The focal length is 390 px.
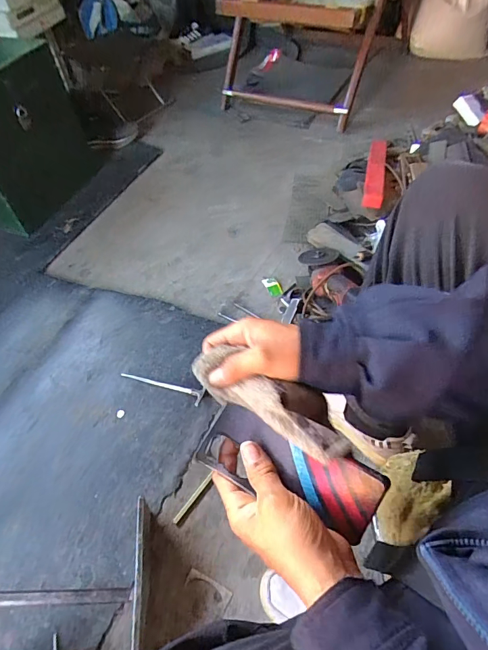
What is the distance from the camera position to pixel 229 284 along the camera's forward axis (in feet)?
3.347

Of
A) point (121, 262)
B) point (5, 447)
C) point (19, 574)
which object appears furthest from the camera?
point (121, 262)

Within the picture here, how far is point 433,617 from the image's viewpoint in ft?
0.919

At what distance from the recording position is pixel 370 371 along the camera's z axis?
0.337m

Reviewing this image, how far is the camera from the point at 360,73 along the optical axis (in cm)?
110.9

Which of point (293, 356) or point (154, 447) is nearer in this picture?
point (293, 356)

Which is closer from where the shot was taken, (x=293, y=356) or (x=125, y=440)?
(x=293, y=356)

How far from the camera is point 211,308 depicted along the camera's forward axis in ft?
3.188

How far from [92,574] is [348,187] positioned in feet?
3.467

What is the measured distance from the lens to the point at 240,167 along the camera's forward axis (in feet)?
4.280

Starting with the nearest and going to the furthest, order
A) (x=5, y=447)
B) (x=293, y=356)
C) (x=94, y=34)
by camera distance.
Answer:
(x=293, y=356)
(x=5, y=447)
(x=94, y=34)

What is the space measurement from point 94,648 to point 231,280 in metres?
0.769

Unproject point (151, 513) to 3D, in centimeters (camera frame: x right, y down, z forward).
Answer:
(-16.3, 33.3, 69.2)

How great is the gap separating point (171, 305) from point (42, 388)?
34.2 centimetres

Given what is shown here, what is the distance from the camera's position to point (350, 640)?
0.812 ft

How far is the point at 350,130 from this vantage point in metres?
1.275

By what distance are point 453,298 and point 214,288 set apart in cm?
72.7

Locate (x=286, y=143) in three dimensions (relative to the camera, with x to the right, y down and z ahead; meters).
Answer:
(0.141, -0.595, 1.283)

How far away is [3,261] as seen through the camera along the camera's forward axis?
1028 millimetres

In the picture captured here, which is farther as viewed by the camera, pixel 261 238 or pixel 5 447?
pixel 261 238

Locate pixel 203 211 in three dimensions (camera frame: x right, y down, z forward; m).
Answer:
(-0.125, -0.354, 1.217)

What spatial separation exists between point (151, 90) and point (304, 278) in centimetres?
95.5

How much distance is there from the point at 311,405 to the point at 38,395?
2.296 ft
